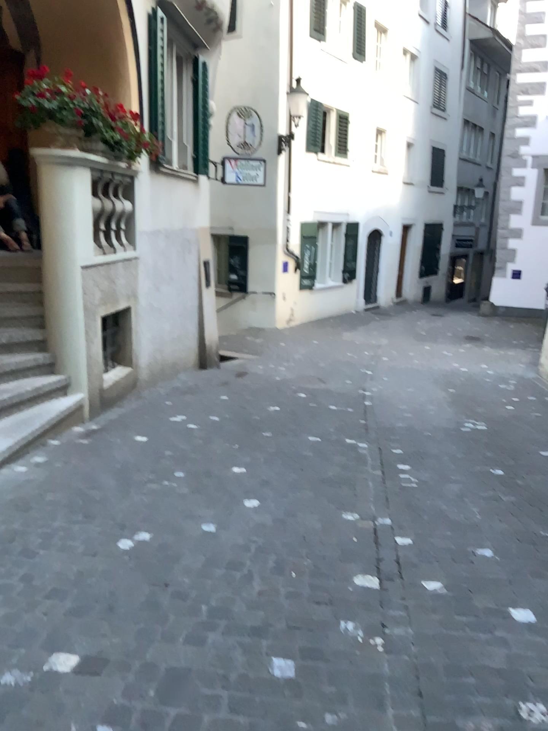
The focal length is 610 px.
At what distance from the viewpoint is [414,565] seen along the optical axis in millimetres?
2986

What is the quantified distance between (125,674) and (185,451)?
105 inches

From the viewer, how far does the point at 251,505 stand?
12.0 feet

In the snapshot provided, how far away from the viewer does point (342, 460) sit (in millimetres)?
4777

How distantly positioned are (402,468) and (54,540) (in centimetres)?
261

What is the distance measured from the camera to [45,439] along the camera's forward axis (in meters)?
4.65

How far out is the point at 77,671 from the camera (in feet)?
6.56

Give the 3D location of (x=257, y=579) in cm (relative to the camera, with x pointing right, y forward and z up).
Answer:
(-7, 274, -100)

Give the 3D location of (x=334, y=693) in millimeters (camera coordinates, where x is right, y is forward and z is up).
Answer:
(199, 1993, -1098)

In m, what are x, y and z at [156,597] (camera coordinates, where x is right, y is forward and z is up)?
(-0.48, 2.51, -0.98)

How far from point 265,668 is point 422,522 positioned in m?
1.72

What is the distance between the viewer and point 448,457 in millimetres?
4902

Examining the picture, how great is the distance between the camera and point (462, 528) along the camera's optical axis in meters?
3.49

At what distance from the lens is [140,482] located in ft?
12.7

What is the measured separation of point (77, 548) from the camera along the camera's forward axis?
2891 mm

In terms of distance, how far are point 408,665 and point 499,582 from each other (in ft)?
2.86

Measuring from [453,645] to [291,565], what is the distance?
859 mm
